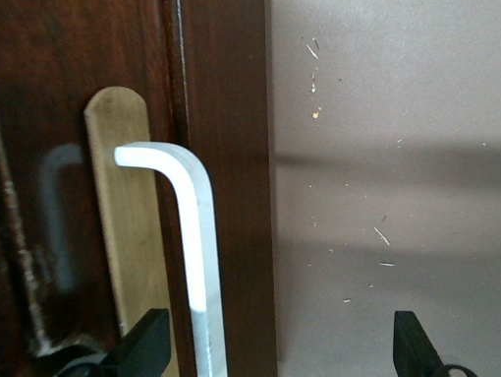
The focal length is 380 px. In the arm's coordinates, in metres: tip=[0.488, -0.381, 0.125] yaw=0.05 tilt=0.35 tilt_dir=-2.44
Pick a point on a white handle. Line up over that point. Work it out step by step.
White handle: pixel (167, 157)
Going straight down, the gripper lands at: (341, 208)
Error right in the image ≈ -0.034 m
Error up in the image ≈ 0.076 m
Image right, in the arm's axes = (cos(yaw), sin(yaw)) = (cos(0.05), sin(0.05)) = (0.999, 0.050)
Image up, in the arm's axes = (-sin(yaw), cos(yaw)) = (-0.050, 0.999)
Move = error right × image right + error up × image up = -0.034 × (0.999, 0.050) + 0.076 × (-0.050, 0.999) = (-0.038, 0.074) m
New position = tip + move = (0.488, -0.381) + (-0.038, 0.074) = (0.450, -0.307) m
Distance to move = √((-0.038)² + 0.074²) = 0.083 m
Lined up before moving (within 0.02 m)? 0.083 ≥ 0.02, so no
